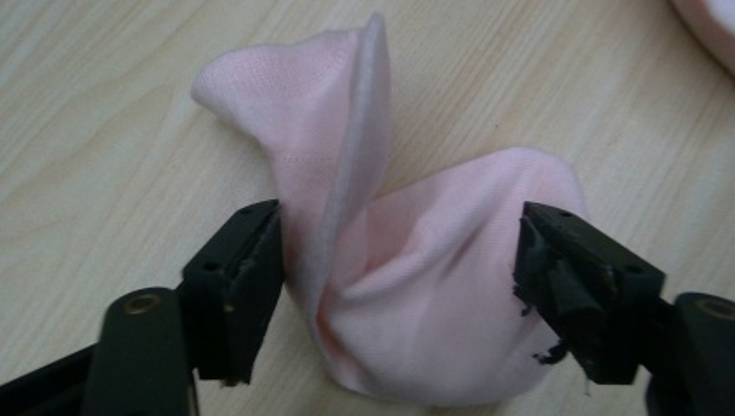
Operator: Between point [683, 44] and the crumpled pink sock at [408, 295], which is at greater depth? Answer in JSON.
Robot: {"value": "point [683, 44]"}
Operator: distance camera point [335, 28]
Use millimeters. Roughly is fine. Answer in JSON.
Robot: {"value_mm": 137}
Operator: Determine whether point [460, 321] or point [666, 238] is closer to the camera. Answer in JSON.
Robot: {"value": "point [460, 321]"}
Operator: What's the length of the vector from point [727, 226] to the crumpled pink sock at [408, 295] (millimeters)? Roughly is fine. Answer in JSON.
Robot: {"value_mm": 106}
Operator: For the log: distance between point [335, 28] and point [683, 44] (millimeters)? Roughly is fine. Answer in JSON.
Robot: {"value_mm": 123}
